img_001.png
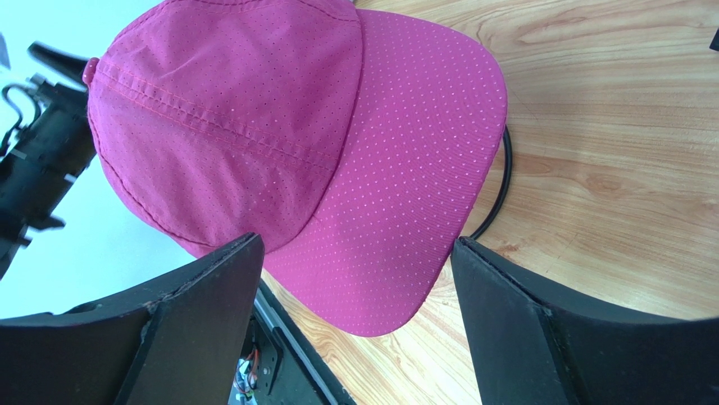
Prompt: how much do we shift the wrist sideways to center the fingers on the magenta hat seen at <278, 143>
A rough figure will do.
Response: 4 centimetres to the left

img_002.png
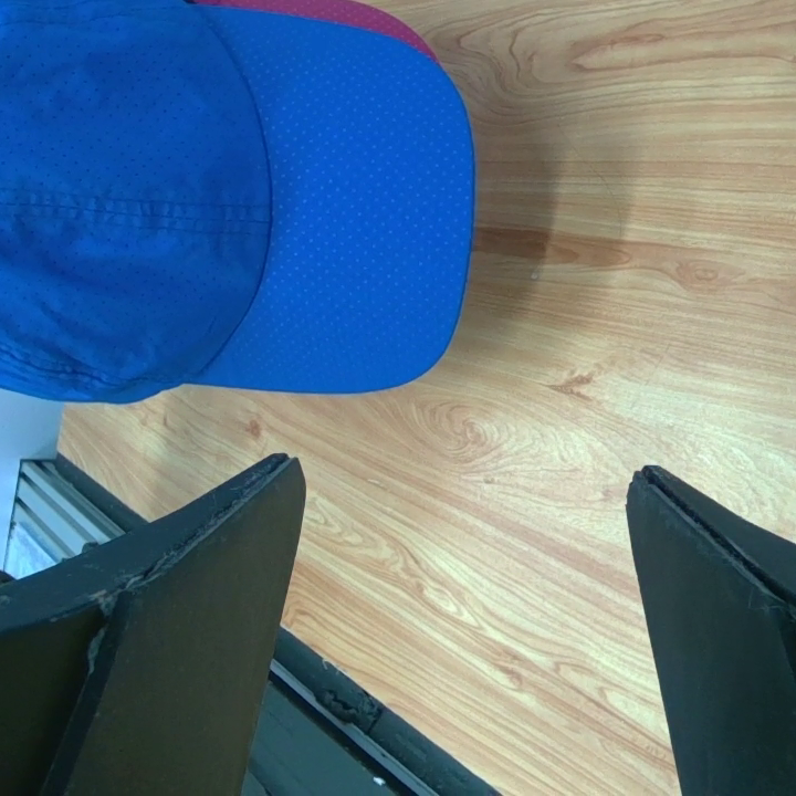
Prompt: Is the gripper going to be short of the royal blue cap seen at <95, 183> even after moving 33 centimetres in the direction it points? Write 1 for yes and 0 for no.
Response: 0

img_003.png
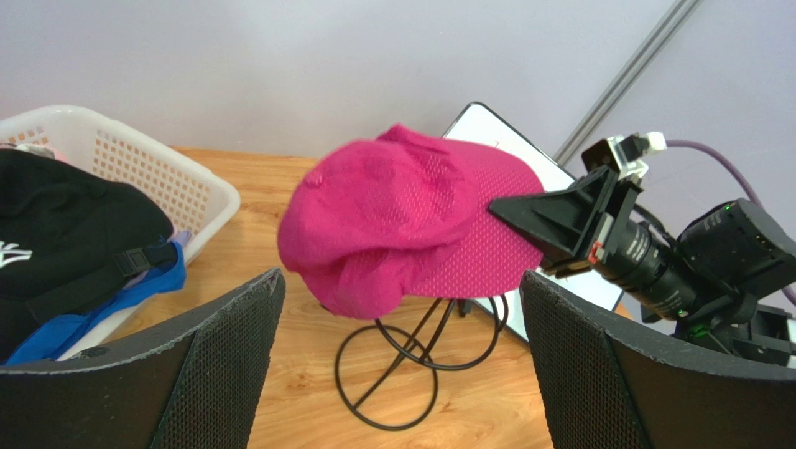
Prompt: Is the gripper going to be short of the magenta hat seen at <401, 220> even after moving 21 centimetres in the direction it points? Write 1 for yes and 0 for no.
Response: 0

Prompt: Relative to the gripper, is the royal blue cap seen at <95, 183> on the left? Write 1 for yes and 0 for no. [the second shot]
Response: 1

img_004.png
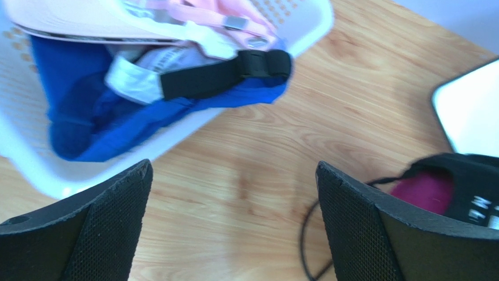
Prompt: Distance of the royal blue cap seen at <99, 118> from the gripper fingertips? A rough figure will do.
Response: about 16 centimetres

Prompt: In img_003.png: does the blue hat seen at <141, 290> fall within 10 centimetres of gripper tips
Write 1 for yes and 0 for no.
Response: 0

